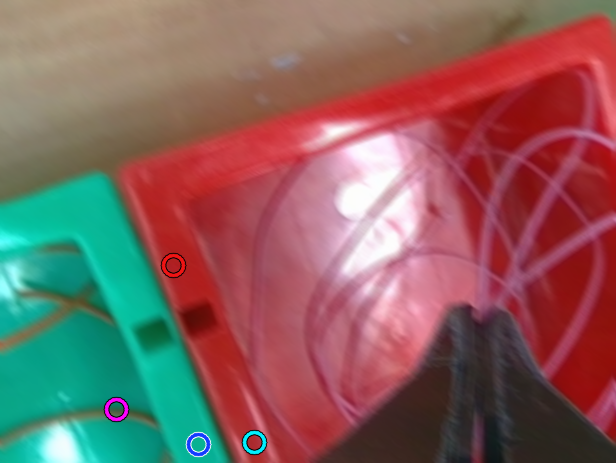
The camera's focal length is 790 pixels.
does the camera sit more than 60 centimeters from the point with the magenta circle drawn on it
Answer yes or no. no
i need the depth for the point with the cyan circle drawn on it 18.3 centimeters or so.
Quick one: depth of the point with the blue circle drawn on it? Somewhere near 18.1 centimeters.
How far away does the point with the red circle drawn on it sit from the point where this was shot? Its depth is about 17.3 centimeters.
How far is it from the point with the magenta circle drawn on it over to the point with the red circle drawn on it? I get 9.9 centimeters.
